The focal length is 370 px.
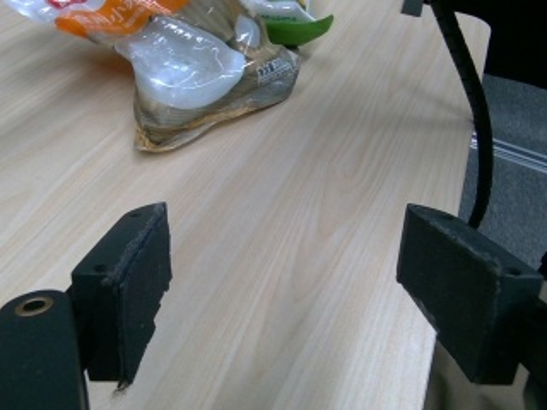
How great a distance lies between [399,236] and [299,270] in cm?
6.5

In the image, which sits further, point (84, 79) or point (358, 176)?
point (84, 79)

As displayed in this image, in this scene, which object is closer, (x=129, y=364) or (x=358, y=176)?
(x=129, y=364)

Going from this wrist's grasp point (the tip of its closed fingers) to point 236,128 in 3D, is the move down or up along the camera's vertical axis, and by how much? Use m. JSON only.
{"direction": "up", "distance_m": 0.062}

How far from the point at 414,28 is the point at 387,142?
0.192 metres

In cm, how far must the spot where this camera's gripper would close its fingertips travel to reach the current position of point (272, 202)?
11.4

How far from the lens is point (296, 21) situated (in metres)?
0.305

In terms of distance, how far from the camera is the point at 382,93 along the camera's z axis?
1.019ft

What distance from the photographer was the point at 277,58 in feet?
0.911

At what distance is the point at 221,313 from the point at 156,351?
0.034 m

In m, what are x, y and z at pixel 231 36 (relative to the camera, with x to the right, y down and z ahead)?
(-0.032, -0.128, 0.281)

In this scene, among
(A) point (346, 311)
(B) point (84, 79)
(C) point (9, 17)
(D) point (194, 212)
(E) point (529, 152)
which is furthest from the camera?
(E) point (529, 152)

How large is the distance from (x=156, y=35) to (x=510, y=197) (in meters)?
1.236

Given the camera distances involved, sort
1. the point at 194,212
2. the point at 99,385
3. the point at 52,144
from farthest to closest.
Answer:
the point at 52,144, the point at 194,212, the point at 99,385

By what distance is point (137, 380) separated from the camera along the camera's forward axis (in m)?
0.158

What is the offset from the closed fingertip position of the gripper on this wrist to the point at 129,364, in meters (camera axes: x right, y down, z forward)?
(-0.032, 0.025, -0.041)

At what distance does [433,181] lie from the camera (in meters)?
0.252

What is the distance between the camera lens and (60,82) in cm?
28.0

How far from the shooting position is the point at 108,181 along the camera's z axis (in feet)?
0.738

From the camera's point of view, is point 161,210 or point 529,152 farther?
point 529,152

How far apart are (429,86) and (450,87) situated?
0.017 m

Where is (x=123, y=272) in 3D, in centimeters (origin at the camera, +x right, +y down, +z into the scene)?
(-3.0, 1.3, 7.2)

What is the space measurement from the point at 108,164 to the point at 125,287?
185mm

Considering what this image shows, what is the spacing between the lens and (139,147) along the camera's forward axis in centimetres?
23.8

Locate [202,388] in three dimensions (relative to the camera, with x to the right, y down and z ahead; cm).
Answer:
(-3.1, 8.0, 15.9)

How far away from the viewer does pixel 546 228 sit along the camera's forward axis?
3.681ft

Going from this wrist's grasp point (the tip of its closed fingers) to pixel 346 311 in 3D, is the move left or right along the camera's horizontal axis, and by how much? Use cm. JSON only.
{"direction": "right", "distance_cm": 3.3}
